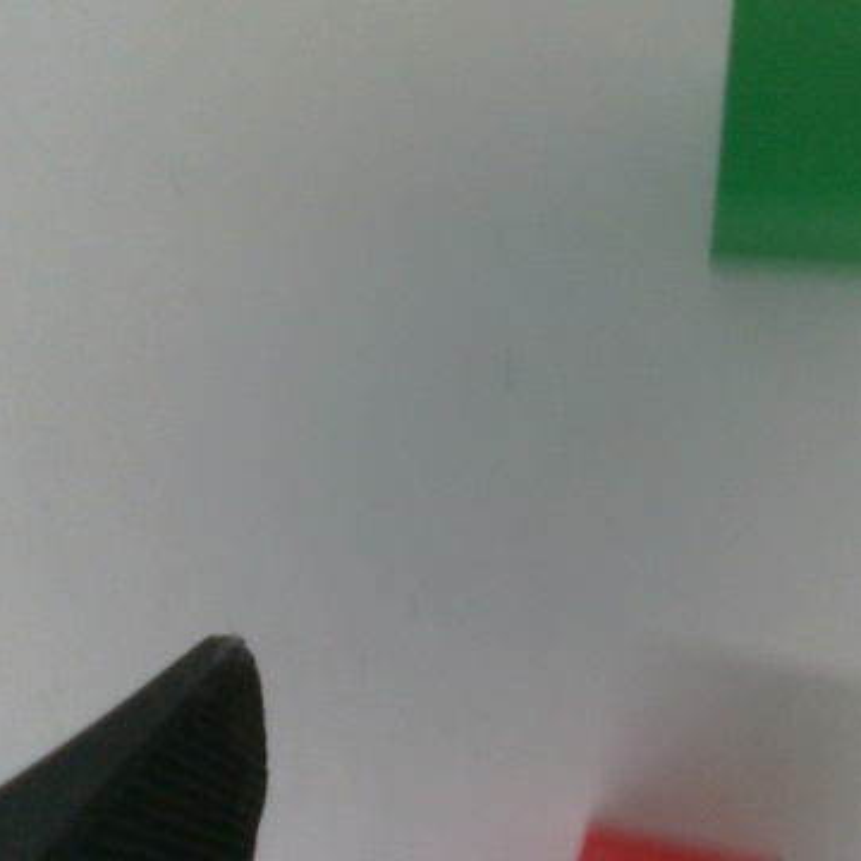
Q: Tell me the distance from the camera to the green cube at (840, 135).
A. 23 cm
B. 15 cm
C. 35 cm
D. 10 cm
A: A
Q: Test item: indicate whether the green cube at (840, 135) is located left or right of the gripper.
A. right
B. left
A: A
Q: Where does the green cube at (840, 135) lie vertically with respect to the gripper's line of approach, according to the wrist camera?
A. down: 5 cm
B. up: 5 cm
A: B
